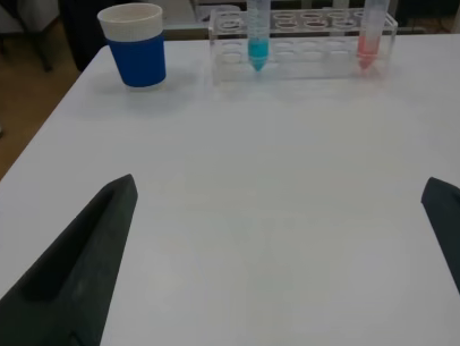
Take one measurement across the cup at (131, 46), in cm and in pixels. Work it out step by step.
True size ≈ 6.4 cm
Opposite edges: (110, 48), (163, 45)
Size in pixels = √((163 - 110)² + (48 - 45)²) = 53 px
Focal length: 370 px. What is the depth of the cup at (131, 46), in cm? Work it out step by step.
Depth = focal length · true size / size in pixels = 370 · 6.4 / 53 = 44.7 cm
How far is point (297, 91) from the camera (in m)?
0.481
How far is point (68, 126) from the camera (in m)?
0.427
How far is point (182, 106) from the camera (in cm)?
45.6
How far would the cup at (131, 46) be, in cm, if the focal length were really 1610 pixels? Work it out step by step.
Depth = focal length · true size / size in pixels = 1610 · 6.4 / 53 = 194.4 cm
